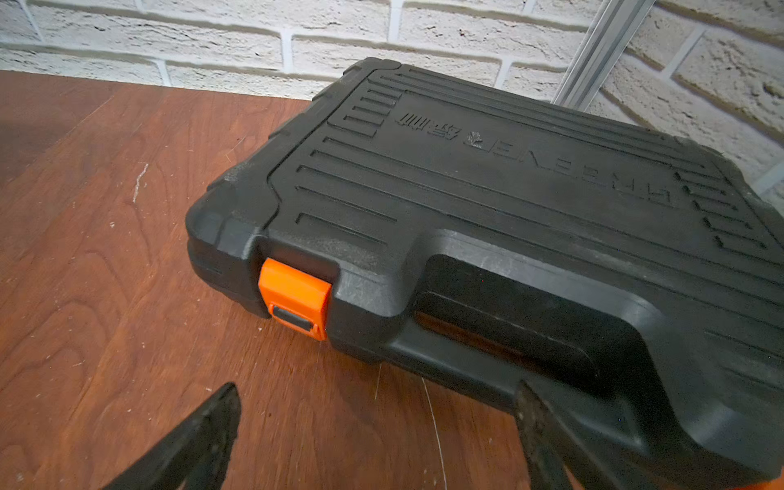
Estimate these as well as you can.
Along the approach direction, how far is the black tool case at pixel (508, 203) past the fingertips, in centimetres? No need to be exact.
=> 9
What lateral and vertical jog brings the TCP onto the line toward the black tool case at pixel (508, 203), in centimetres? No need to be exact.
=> right by 8, up by 3
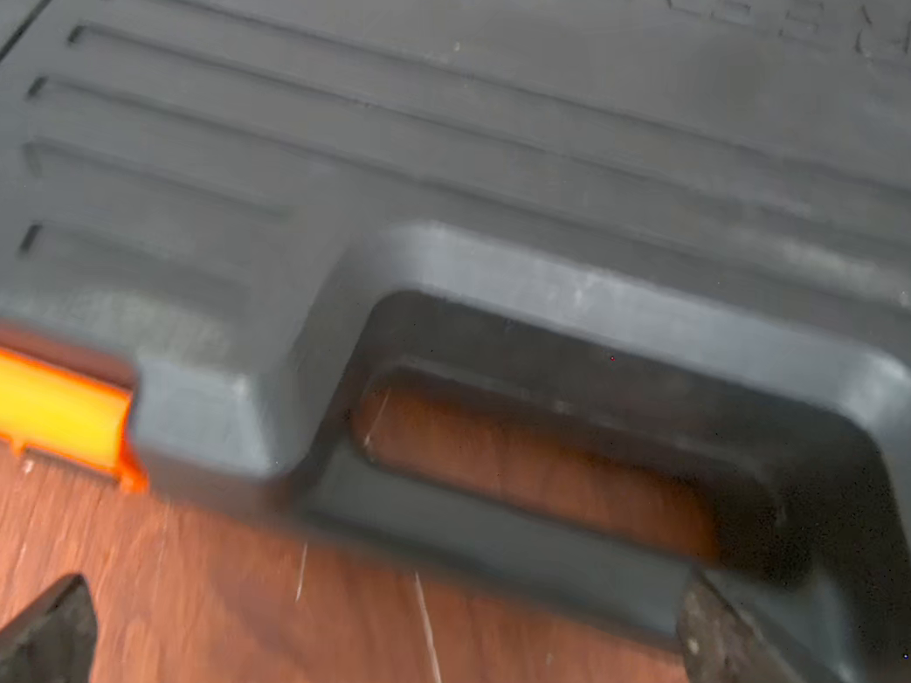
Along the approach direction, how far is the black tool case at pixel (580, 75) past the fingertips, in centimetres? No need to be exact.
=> 9
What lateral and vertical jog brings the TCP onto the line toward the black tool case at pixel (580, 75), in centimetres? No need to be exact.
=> right by 5, up by 6
